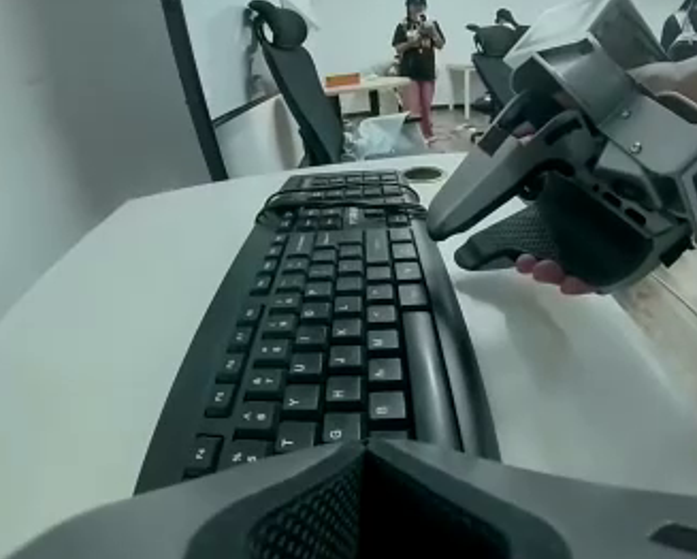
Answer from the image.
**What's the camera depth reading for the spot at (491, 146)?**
6.6 in

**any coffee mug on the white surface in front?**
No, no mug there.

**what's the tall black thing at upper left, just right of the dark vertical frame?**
An office chair with a headrest.

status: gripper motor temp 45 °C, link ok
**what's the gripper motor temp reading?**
45 °C

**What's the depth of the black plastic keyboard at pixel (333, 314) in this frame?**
7.6 in

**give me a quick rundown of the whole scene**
A black keyboard with its cable bundled around the far end lies on a white desk. A hand-held gripper reaches in from the right, and another gripper's jaws show at the bottom edge. Behind the desk are office chairs, tables and a person standing in a dark top and reddish pants.

